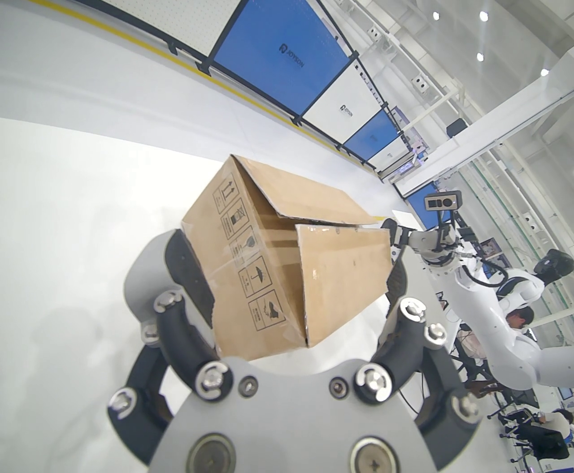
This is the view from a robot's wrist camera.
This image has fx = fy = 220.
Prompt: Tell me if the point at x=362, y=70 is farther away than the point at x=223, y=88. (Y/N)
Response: Y

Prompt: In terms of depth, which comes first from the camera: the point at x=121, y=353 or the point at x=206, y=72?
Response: point at x=121, y=353

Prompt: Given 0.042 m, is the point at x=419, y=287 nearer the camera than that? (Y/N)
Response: N

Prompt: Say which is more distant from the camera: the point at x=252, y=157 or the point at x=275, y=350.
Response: point at x=252, y=157

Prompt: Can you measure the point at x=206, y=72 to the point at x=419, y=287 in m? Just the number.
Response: 2.68

